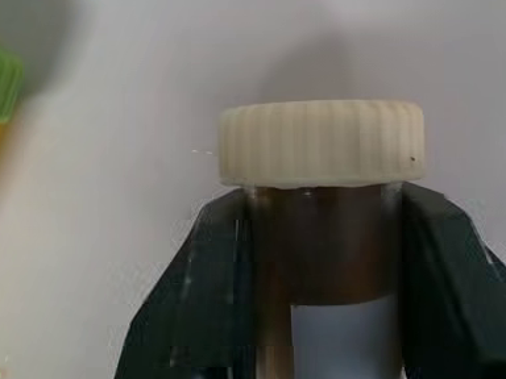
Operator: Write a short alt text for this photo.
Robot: A dark gripper holds a brown bottle with a ribbed cream cap above a pale surface.
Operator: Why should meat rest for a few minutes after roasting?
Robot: Resting helps the meat hold on to its juices when it's cut.
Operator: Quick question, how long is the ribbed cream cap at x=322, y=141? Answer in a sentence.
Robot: It comes to about 3.3 centimeters.
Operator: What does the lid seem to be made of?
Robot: It looks like it's made of plastic.
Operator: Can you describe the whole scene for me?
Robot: Two dark gripper fingers are closed around a brown container with a ribbed, pale lid and a whitish label. Behind it is a plain, light surface with soft shadows. Part of something bright green and orange shows at the left edge.
